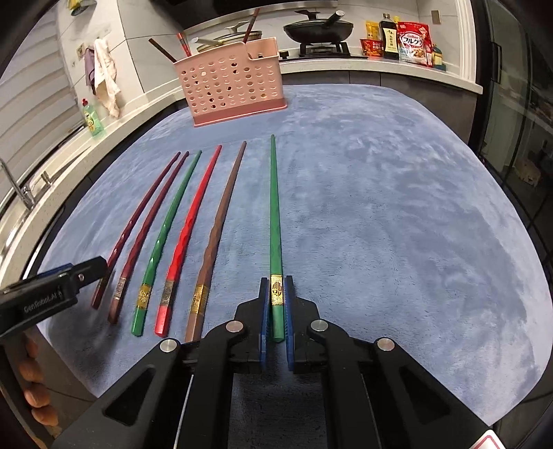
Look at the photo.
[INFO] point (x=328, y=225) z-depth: 15 centimeters.
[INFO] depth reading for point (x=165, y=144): 33 centimeters.
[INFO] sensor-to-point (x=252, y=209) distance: 18 centimeters.
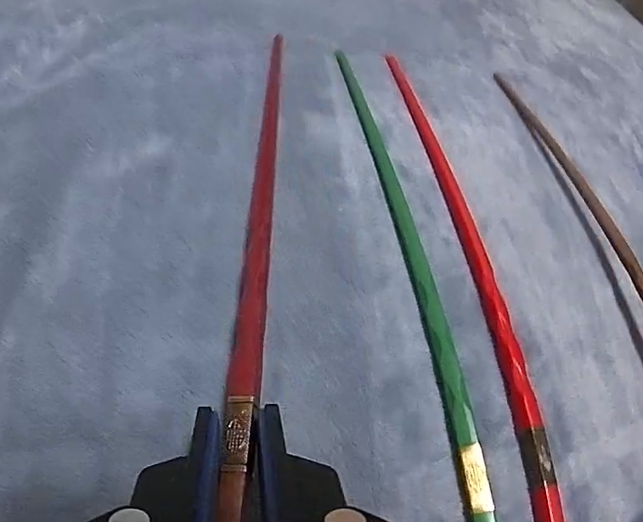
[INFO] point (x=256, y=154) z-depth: 20 centimeters.
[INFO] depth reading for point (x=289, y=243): 18 centimeters.
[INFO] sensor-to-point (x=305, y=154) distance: 21 centimeters.
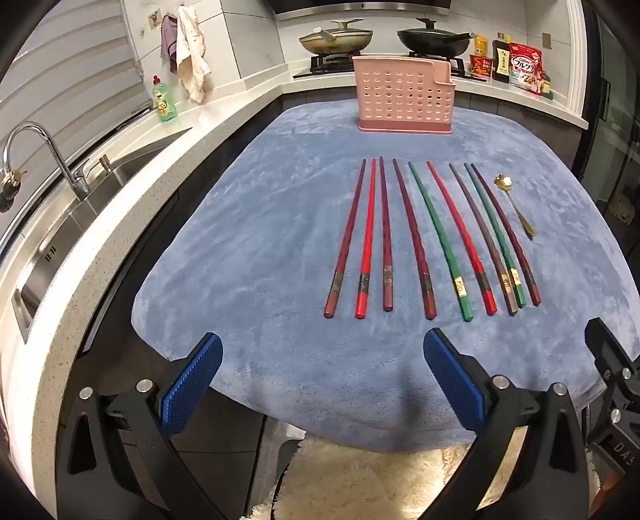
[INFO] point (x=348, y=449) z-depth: 15 centimeters.
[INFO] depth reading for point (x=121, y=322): 24 centimeters.
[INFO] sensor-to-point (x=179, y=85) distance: 69 centimeters.
